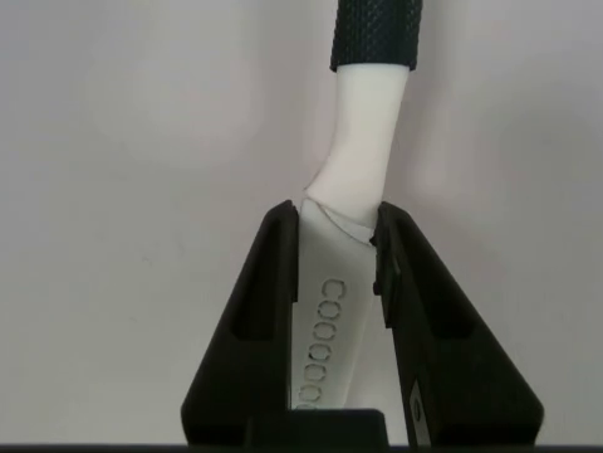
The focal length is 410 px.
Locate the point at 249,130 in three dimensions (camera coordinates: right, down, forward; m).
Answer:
(-0.017, -0.031, 0.134)

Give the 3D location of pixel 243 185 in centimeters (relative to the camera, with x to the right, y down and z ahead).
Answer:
(-1.9, -1.3, 13.5)

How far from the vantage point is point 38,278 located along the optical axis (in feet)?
0.486

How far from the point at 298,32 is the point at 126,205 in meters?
0.080

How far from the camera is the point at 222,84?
13.3 centimetres

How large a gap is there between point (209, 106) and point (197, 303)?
0.224ft

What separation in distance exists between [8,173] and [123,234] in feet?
0.148

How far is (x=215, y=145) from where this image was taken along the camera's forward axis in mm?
135

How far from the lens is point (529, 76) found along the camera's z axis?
0.124m

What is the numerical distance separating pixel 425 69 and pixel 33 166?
0.440ft

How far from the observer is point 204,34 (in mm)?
130

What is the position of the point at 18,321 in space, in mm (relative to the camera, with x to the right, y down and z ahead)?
(-107, 36, 154)

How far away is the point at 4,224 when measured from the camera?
14.4 centimetres

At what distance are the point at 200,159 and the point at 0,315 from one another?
0.324ft

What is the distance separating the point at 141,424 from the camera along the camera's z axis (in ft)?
0.538

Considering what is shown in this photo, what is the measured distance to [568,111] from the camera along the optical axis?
0.125 m

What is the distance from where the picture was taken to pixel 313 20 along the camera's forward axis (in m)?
0.126

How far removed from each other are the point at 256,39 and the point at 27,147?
0.283ft
